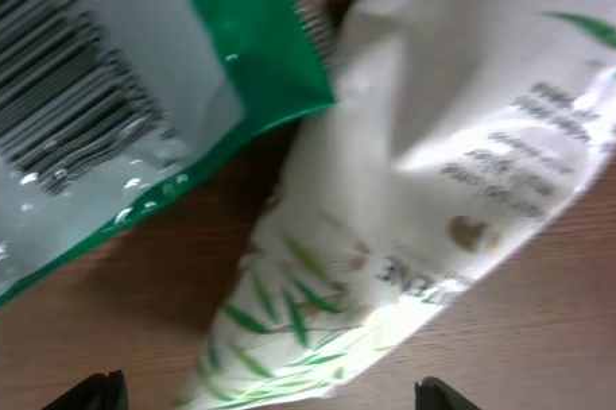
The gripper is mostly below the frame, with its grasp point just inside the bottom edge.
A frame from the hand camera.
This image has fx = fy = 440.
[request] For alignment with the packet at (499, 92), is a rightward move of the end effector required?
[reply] yes
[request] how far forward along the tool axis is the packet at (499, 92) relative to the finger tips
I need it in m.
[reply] 0.024 meters
